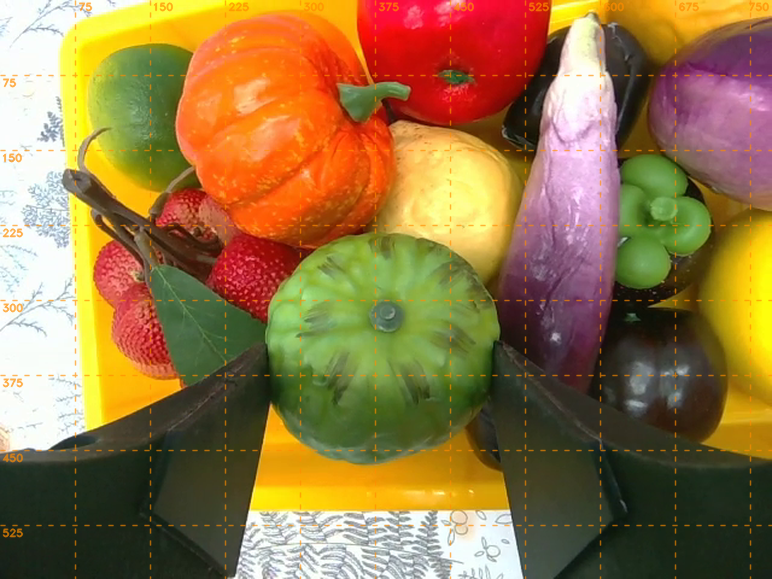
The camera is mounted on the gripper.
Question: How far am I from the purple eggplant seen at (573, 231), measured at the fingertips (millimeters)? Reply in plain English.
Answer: About 75 mm straight-line.

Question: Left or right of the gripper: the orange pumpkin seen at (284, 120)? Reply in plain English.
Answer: Should be left.

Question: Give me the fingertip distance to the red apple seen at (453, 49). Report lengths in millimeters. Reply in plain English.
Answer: Distance is 110 mm.

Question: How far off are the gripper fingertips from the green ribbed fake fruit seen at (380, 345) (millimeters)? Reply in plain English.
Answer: Close to 22 mm.

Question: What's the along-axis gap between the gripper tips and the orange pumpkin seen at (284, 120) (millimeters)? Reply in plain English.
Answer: Something like 46 mm.

